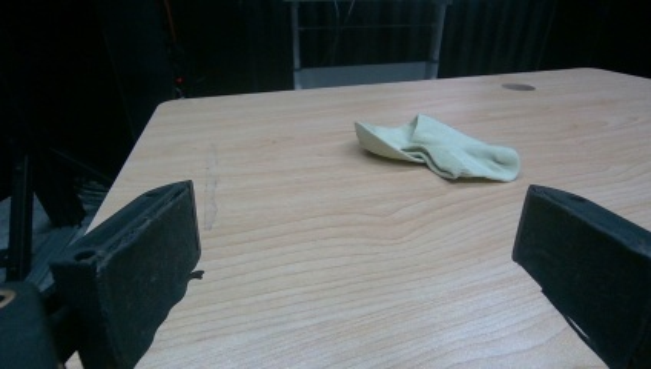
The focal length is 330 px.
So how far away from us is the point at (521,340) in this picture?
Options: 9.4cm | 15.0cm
15.0cm
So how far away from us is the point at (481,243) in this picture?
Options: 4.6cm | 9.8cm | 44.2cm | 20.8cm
20.8cm
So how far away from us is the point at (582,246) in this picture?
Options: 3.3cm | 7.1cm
7.1cm
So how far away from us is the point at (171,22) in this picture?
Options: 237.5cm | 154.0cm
154.0cm
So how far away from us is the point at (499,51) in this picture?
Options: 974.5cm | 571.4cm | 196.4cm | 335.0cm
196.4cm
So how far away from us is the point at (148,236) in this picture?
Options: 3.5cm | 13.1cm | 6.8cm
6.8cm
